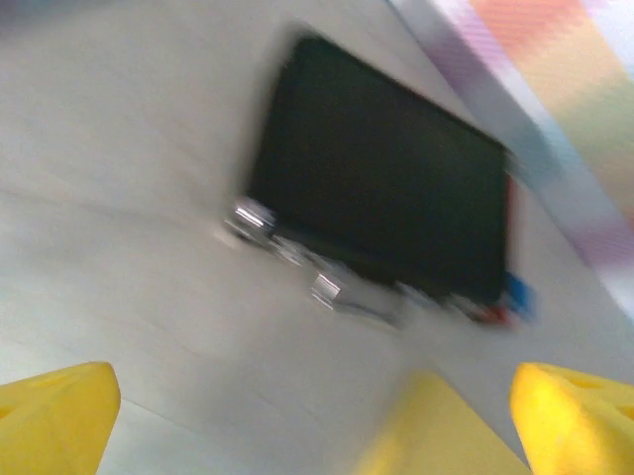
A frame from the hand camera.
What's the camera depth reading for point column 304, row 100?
Around 13in.
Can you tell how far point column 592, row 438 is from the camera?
Around 3in.
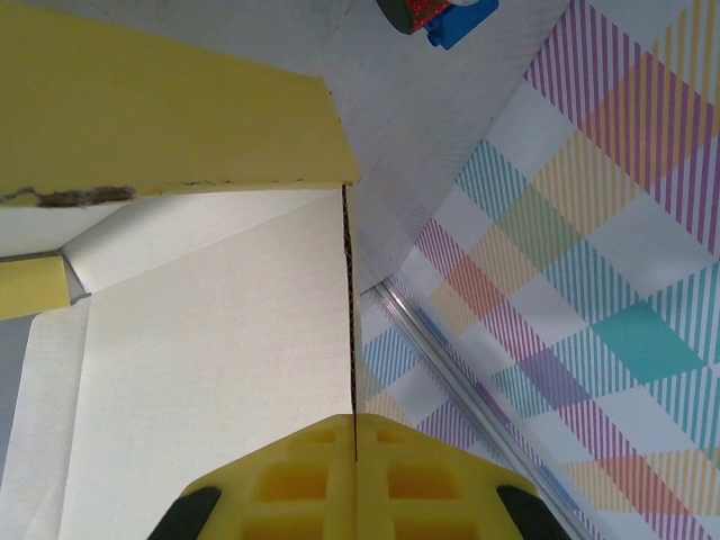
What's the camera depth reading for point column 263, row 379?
Around 6in.
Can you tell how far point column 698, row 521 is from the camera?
Around 22in.
